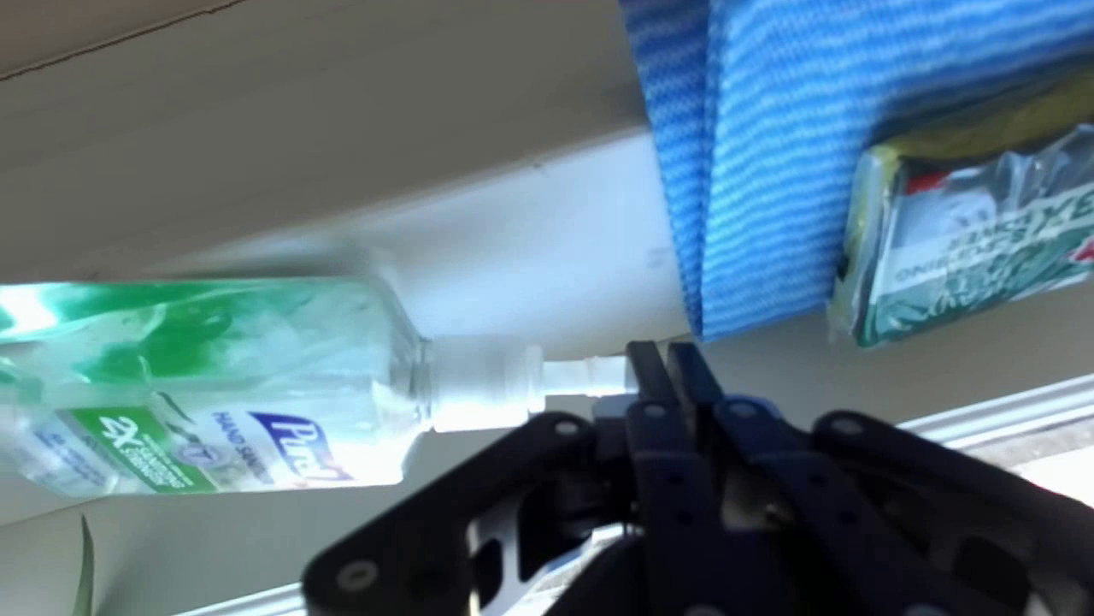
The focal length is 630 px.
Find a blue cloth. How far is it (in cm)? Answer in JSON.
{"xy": [784, 79], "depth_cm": 14.5}
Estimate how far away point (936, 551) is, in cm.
10.6
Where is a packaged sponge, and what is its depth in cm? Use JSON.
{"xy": [970, 221], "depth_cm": 16.5}
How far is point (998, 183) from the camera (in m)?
0.157
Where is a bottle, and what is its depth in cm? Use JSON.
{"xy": [263, 383], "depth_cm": 15.9}
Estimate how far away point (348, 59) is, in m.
0.227
